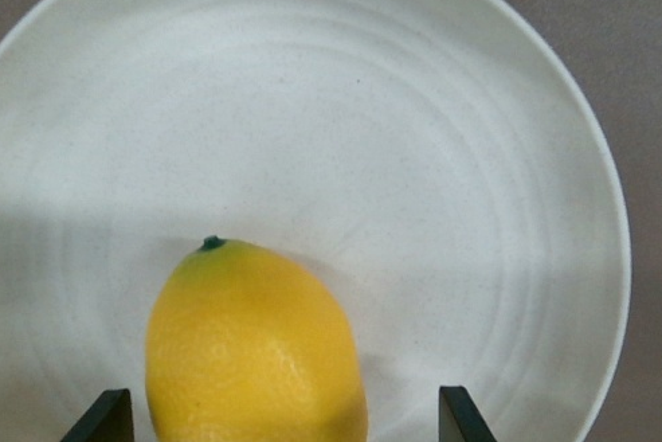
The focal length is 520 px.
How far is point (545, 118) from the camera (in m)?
0.16
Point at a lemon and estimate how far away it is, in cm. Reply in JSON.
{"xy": [257, 379], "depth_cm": 14.0}
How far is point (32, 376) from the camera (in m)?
0.18
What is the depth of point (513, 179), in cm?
17.4
